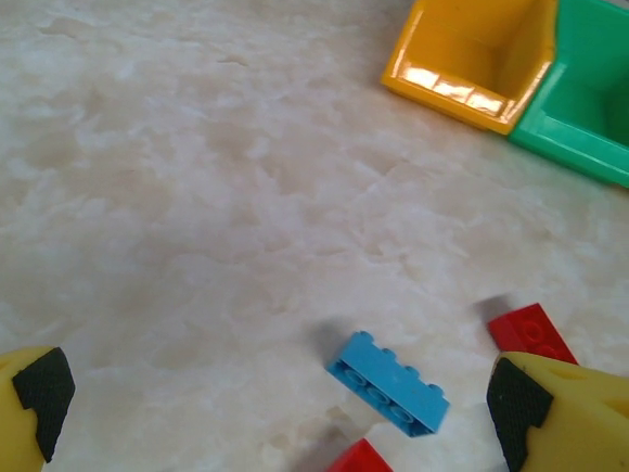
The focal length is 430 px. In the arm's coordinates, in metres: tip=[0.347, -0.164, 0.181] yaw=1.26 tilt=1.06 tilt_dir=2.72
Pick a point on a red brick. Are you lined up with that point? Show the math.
Red brick: at (529, 332)
Going straight down, the gripper lands at: (216, 448)
Gap right in the image ~ 0.196 m
Gap up in the image ~ 0.069 m
Image right, in the arm's axes = (cos(yaw), sin(yaw)) = (cos(1.26), sin(1.26)) = (0.306, 0.952)
Image up, in the arm's axes = (-sin(yaw), cos(yaw)) = (-0.952, 0.306)
Move = gap right * image right + gap up * image up = 0.196 * (0.306, 0.952) + 0.069 * (-0.952, 0.306) = (-0.006, 0.208) m
Target = tip + move = (0.347, -0.164) + (-0.006, 0.208) = (0.341, 0.044) m
Distance to move = sqrt((-0.006)**2 + 0.208**2) = 0.208 m
Lined up (within 0.02 m)? 0.208 >= 0.02, so no
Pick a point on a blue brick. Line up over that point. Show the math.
Blue brick: at (389, 382)
Going straight down, the gripper lands at: (216, 448)
Gap right in the image ~ 0.090 m
Gap up in the image ~ 0.031 m
Image right, in the arm's axes = (cos(yaw), sin(yaw)) = (cos(1.26), sin(1.26)) = (0.306, 0.952)
Image up, in the arm's axes = (-sin(yaw), cos(yaw)) = (-0.952, 0.306)
Move = gap right * image right + gap up * image up = 0.090 * (0.306, 0.952) + 0.031 * (-0.952, 0.306) = (-0.002, 0.095) m
Target = tip + move = (0.347, -0.164) + (-0.002, 0.095) = (0.345, -0.069) m
Distance to move = sqrt((-0.002)**2 + 0.095**2) = 0.095 m
Lined up to begin with (within 0.02 m)? 0.095 >= 0.02, so no
